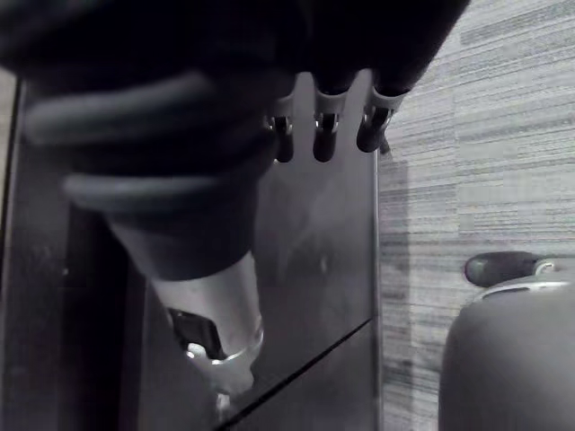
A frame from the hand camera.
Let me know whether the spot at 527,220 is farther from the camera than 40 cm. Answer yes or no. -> yes
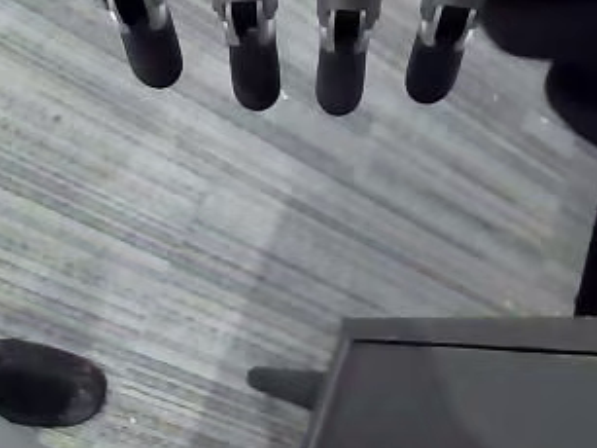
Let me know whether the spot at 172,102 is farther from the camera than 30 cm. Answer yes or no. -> yes
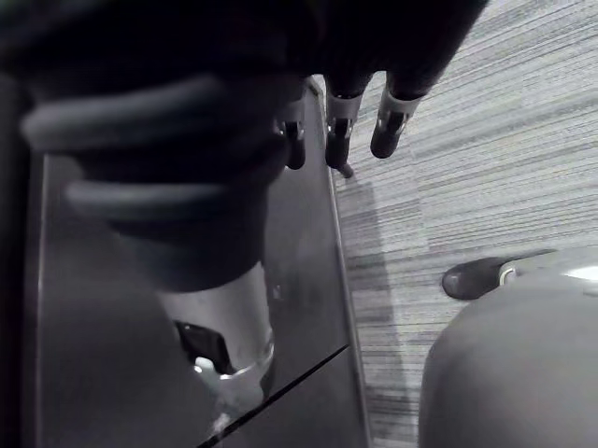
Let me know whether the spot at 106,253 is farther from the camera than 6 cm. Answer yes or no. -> yes
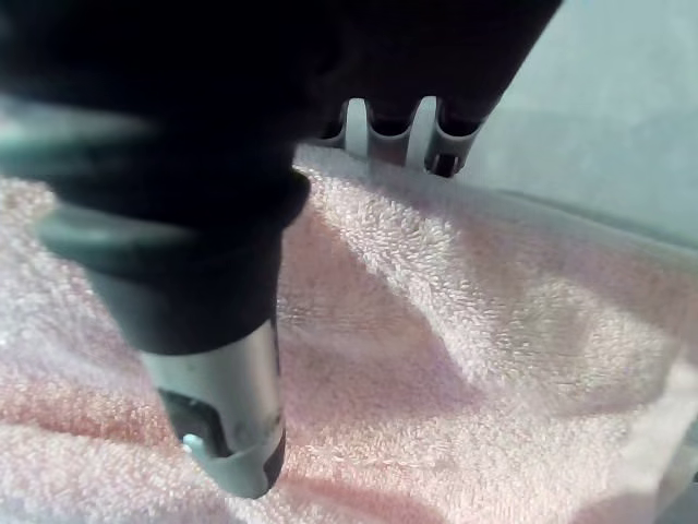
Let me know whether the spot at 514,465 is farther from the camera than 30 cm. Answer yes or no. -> no
